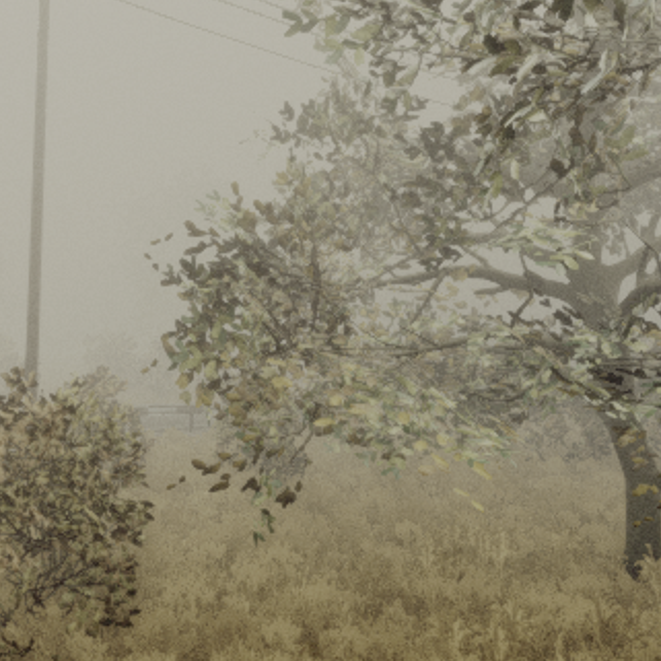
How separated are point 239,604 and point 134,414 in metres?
8.00

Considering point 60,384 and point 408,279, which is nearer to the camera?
point 408,279

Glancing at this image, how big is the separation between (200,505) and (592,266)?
783 cm

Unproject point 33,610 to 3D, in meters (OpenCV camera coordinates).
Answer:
(-3.12, 2.89, 6.77)

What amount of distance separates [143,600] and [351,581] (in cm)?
286

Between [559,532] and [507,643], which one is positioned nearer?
[507,643]

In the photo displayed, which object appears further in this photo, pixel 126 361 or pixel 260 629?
pixel 126 361

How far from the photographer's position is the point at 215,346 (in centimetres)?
721

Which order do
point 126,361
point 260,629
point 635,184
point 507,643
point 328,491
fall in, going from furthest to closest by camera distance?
1. point 126,361
2. point 328,491
3. point 635,184
4. point 260,629
5. point 507,643

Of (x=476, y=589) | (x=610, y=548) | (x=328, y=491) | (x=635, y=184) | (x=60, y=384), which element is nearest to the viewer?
(x=476, y=589)

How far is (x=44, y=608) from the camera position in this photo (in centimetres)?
685

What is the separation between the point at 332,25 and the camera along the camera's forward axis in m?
4.86

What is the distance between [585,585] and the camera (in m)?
9.28

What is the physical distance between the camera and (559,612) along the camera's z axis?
345 inches

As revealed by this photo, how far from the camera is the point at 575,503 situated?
13188 millimetres

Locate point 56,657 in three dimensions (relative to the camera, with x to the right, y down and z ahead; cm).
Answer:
(-287, 335, 681)

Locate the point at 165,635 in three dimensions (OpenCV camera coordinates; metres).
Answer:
(-1.85, 3.25, 7.35)

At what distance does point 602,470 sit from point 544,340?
28.5 ft

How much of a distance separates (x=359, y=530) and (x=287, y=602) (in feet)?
10.6

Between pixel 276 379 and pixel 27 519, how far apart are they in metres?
3.33

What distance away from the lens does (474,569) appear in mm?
9303

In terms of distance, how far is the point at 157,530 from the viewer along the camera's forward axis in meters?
10.3

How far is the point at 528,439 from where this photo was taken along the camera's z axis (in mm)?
19200
